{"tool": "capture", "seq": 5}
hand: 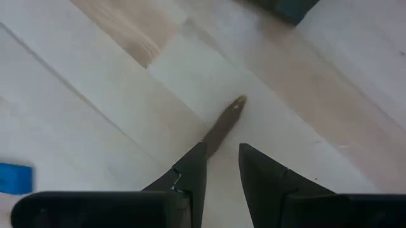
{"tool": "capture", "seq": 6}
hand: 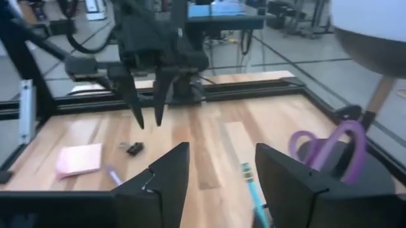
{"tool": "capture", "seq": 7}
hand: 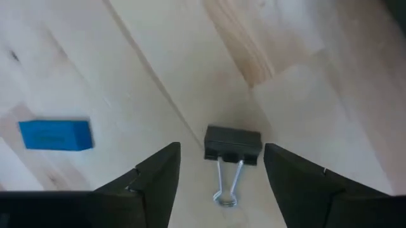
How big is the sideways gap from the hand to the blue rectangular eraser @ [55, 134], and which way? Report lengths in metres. 0.113m left to line up with the blue rectangular eraser @ [55, 134].
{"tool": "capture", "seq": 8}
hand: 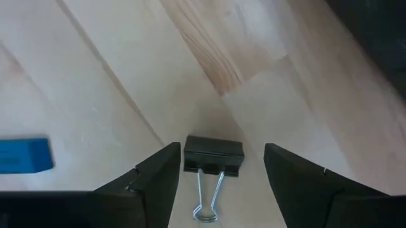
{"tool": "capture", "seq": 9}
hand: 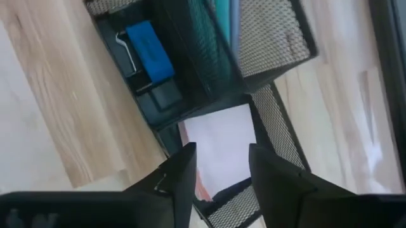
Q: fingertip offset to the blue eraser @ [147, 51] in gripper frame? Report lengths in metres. About 0.057m left, 0.046m up and 0.079m forward.
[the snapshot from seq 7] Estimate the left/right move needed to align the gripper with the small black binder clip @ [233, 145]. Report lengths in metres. Around 0.006m right.
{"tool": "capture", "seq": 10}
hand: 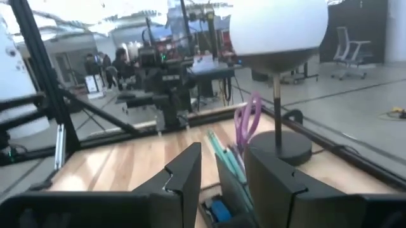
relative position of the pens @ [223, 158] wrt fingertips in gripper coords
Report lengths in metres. 0.023m right, 0.134m down and 0.205m forward, relative to the hand.
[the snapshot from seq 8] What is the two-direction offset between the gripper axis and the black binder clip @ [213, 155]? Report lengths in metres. It needs 0.005m left and 0.004m down.
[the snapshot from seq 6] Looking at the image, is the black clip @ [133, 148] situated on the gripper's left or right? Left, no doubt.
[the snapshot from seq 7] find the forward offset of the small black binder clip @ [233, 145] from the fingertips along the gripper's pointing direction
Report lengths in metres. That'd be 0.008m.
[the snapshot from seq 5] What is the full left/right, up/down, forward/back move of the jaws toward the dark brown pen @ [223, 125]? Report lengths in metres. Shift 0.002m right, 0.003m up and 0.026m forward.
